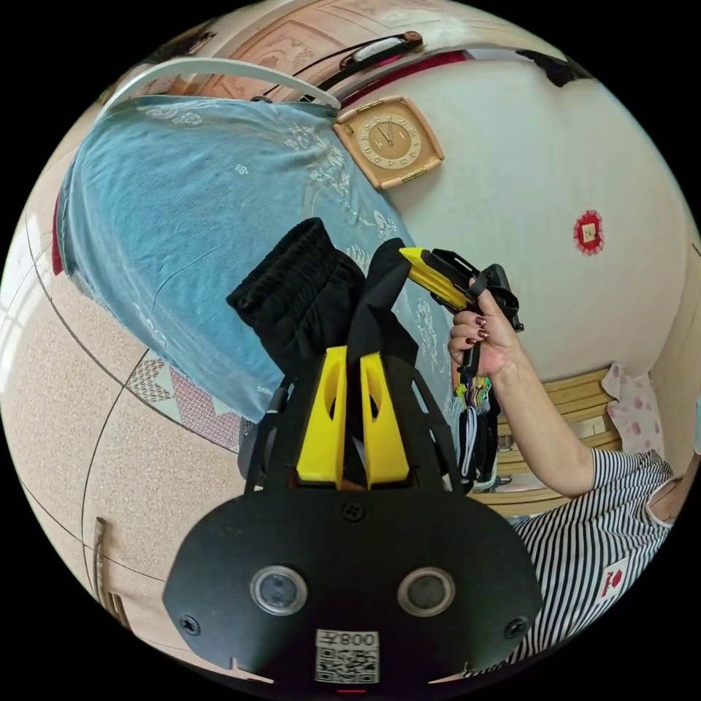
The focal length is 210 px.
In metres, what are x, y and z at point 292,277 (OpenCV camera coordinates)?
(-0.073, -0.096, 0.232)

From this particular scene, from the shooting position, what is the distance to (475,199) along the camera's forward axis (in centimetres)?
76.9

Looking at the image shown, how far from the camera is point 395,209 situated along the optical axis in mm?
923

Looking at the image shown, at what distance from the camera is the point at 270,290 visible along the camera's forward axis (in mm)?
208

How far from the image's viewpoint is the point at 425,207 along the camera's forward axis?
89.8 centimetres

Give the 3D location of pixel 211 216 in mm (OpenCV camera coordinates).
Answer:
(-187, -185, 194)

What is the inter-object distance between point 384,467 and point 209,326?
254mm

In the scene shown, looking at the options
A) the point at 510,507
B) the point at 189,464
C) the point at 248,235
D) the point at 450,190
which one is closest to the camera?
the point at 248,235

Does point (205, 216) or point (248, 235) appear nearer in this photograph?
point (205, 216)

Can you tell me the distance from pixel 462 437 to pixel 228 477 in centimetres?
116.2

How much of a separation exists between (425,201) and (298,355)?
1139 mm

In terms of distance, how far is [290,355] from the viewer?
0.22m

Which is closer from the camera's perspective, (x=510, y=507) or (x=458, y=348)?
(x=458, y=348)

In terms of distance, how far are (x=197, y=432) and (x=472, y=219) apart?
5.287 feet

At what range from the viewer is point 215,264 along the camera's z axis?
206mm

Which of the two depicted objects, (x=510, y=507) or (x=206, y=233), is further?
(x=510, y=507)

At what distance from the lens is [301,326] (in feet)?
0.77

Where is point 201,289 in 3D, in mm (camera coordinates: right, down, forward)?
(-179, -79, 197)

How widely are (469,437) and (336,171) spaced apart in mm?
1349

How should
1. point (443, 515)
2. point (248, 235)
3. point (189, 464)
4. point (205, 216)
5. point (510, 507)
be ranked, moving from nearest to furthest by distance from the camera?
point (443, 515) < point (205, 216) < point (248, 235) < point (189, 464) < point (510, 507)

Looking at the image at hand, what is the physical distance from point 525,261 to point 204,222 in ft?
4.92

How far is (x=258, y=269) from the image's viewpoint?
8.46 inches

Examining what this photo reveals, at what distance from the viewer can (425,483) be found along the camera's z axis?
57 millimetres
